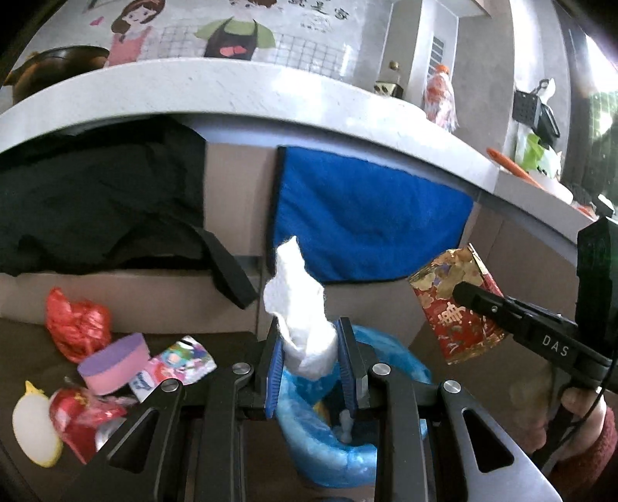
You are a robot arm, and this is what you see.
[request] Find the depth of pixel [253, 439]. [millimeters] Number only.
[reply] 202
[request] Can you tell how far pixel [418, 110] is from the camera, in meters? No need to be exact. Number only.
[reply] 0.37
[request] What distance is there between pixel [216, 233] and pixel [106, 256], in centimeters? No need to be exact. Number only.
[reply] 15
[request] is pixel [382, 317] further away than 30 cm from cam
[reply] yes
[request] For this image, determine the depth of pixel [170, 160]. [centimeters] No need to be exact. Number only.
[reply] 19
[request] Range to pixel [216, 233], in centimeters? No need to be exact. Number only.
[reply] 25
